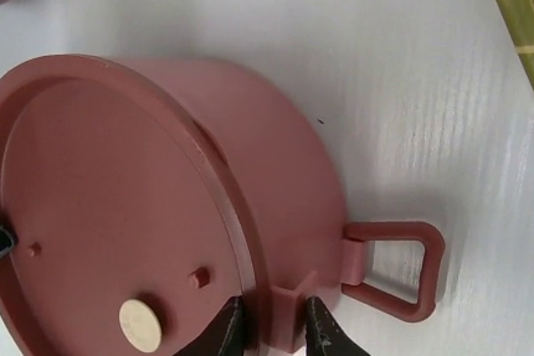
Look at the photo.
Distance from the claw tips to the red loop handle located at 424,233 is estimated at 6.2 centimetres.
